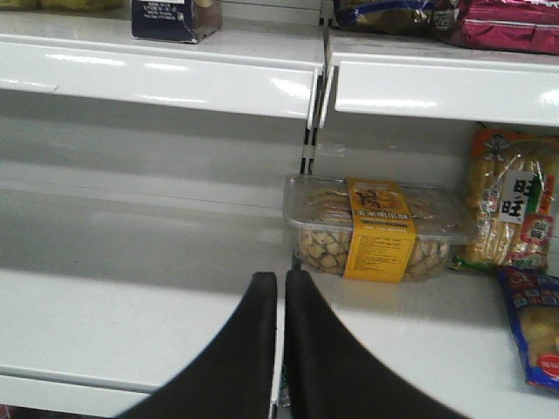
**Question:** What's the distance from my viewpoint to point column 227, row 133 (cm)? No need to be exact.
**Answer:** The camera is 64 centimeters from point column 227, row 133.

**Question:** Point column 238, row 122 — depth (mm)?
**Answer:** About 633 millimeters.

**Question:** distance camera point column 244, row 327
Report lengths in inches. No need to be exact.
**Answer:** Depth: 3 inches.

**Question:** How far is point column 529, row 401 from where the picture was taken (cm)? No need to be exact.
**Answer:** 41 centimeters or so.

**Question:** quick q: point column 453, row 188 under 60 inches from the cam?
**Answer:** Yes

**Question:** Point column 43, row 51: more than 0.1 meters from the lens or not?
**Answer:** Yes

